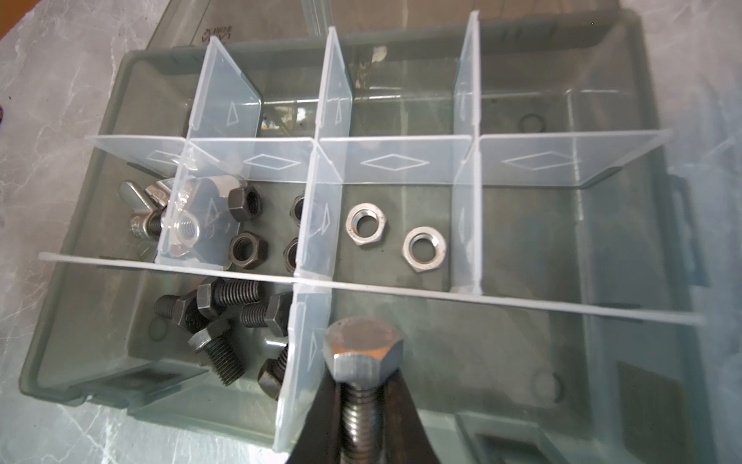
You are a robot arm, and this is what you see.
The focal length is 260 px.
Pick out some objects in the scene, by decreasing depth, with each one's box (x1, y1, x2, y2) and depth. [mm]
black hex nut: [228, 232, 268, 270]; 176 mm
black hex nut: [228, 186, 262, 222]; 165 mm
silver hex nut: [345, 203, 386, 246]; 160 mm
black hex bolt: [196, 277, 265, 321]; 156 mm
black hex bolt: [154, 290, 209, 334]; 152 mm
black hex bolt: [189, 319, 245, 386]; 151 mm
silver hex nut: [402, 226, 447, 273]; 148 mm
black hex bolt: [239, 292, 293, 337]; 142 mm
black hex bolt: [258, 345, 288, 401]; 138 mm
clear plastic organizer box: [21, 12, 701, 451]; 136 mm

